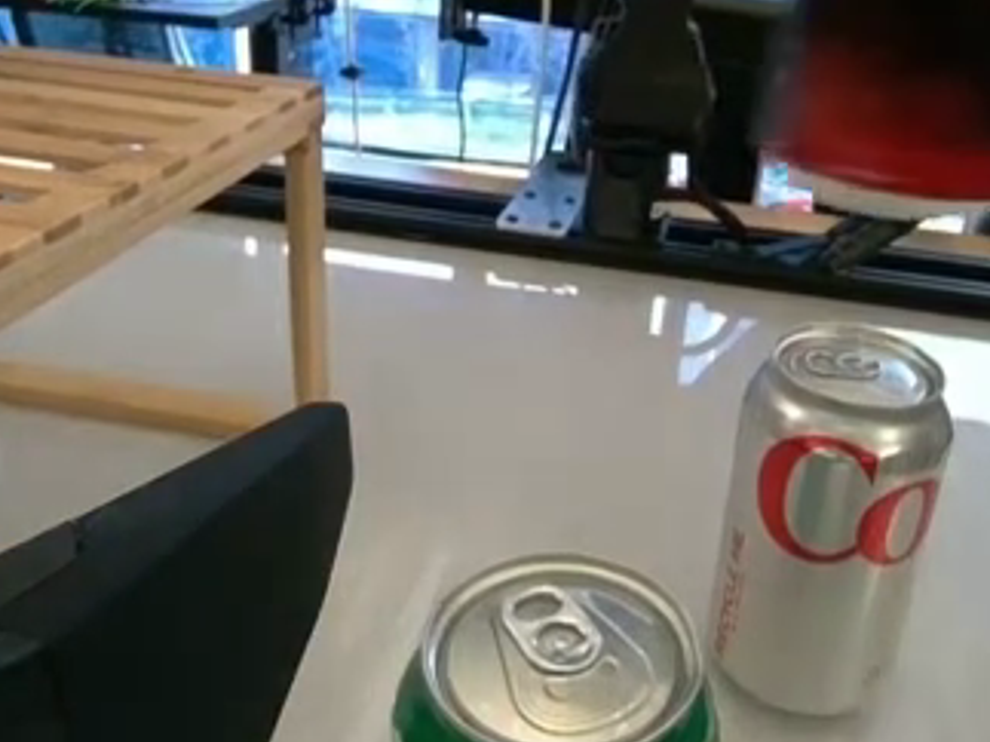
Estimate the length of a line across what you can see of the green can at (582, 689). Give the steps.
True size ~ 5.9 cm
Endpoints: (399, 689), (709, 689)
Apparent size = 709 - 399 = 310 px
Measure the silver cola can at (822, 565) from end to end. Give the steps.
True size ~ 13.2 cm
Endpoints: (798, 714), (863, 324)
Apparent size = sqrt((863 - 798)**2 + (714 - 324)**2) = 395 px
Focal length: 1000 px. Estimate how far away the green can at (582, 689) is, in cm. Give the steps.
Depth = focal length * true size / apparent size = 1000 * 5.9 / 310 = 19.0 cm
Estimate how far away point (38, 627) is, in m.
0.060
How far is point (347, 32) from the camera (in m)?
2.631
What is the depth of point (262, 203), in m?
0.719
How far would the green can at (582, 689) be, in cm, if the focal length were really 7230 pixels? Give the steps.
Depth = focal length * true size / apparent size = 7230 * 5.9 / 310 = 137.6 cm
